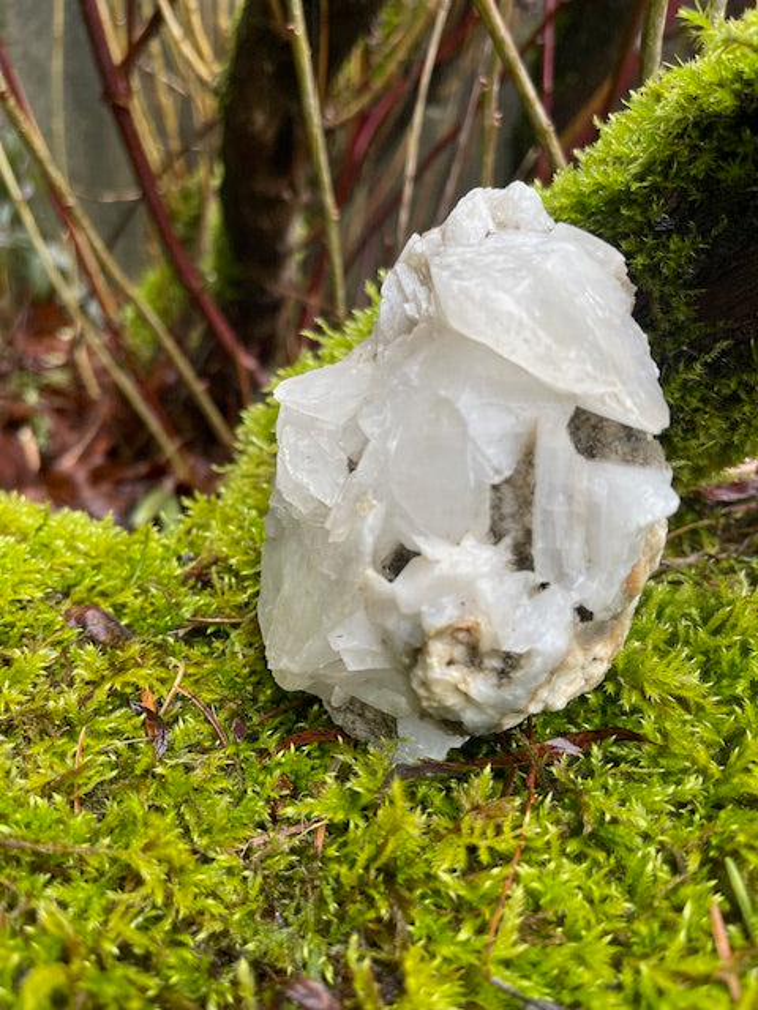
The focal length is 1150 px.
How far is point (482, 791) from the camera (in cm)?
19.9
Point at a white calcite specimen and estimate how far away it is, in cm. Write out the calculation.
Pixel: (468, 486)
Endpoints: (397, 756), (553, 221)
Apparent size = √((553 - 397)² + (756 - 221)²) = 557 px
Physical size ≈ 9.5 cm
Depth = focal length · physical size / apparent size = 1150 · 9.5 / 557 = 19.6 cm
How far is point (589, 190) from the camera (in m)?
0.225
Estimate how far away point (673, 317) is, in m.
0.220
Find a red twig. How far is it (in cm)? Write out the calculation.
Pixel: (512, 865)
Endpoints: (487, 965), (536, 766)
Apparent size = √((536 - 487)² + (965 - 766)²) = 205 px
Physical size ≈ 3.2 cm
Depth = focal length · physical size / apparent size = 1150 · 3.2 / 205 = 18.0 cm
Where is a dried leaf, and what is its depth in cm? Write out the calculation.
Pixel: (311, 737)
Endpoints: (277, 744), (345, 733)
Apparent size = √((345 - 277)² + (744 - 733)²) = 69 px
Physical size ≈ 1.3 cm
Depth = focal length · physical size / apparent size = 1150 · 1.3 / 69 = 21.7 cm
